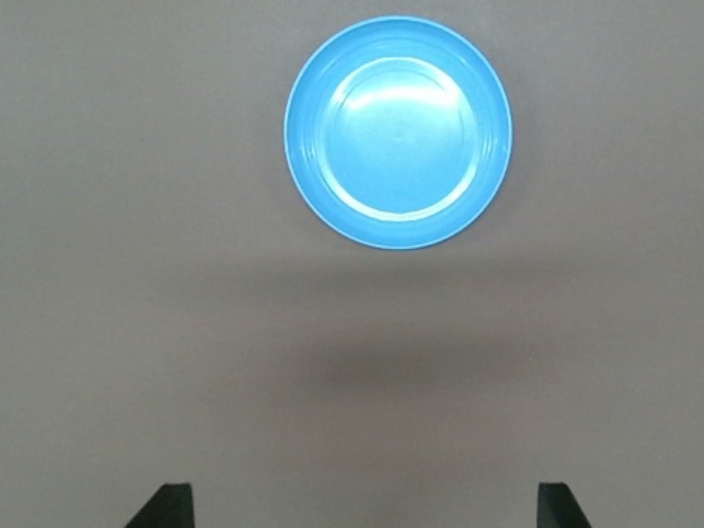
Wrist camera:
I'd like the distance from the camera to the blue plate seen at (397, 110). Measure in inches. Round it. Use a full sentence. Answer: The depth of the blue plate seen at (397, 110) is 20 in.
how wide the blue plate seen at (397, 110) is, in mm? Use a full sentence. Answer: For the blue plate seen at (397, 110), the width is 196 mm.
